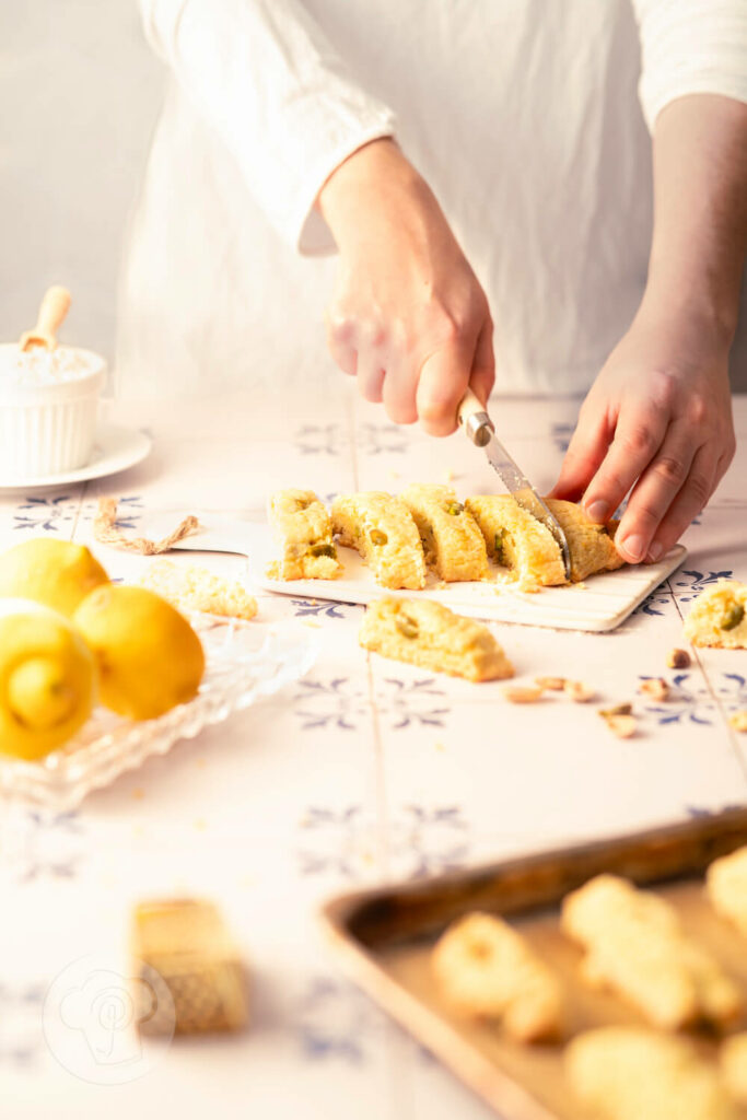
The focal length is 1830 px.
is the lemon @ 140,650 thinner than 4 cm across
[A] No
[B] Yes
[A]
The knife @ 509,469 to the white cutting board @ 458,597, how far?
[A] 10.0 cm
[B] 6.4 cm
[A]
Find the distance between the lemon @ 140,650 and the camera.
[A] 90.0 cm
[B] 26.2 cm
[C] 48.6 cm
[A]
